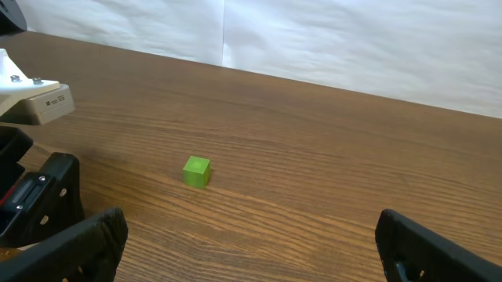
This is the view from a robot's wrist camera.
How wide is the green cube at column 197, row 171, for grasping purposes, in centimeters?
I'd estimate 3.6 centimeters.

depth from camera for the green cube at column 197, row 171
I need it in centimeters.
The camera is 31.5 centimeters from the green cube at column 197, row 171.

